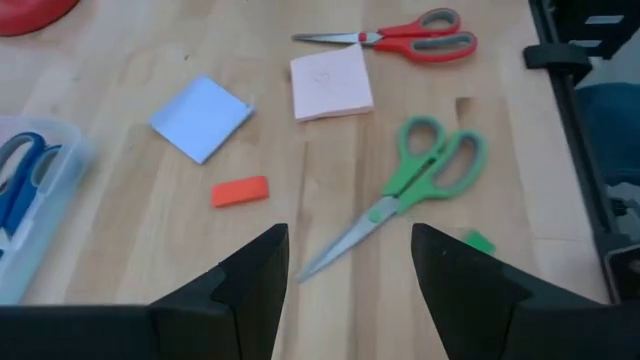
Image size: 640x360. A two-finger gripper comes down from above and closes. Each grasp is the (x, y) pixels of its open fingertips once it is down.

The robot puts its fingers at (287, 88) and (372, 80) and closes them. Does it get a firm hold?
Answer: Yes

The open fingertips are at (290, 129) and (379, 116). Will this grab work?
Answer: No

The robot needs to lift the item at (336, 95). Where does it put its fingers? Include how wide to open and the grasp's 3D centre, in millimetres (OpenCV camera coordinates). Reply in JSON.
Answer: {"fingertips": [[286, 92], [374, 80]], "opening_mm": 90, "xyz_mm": [8, -98, 327]}

